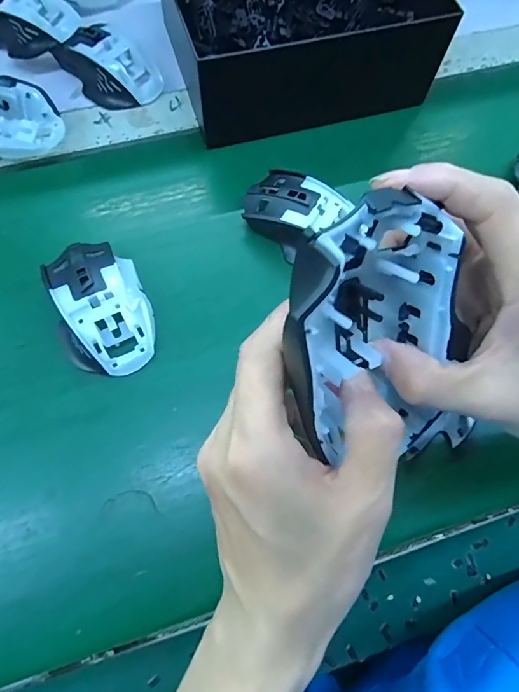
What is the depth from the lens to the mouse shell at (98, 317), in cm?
32.4
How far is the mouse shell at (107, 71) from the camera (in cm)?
40.9
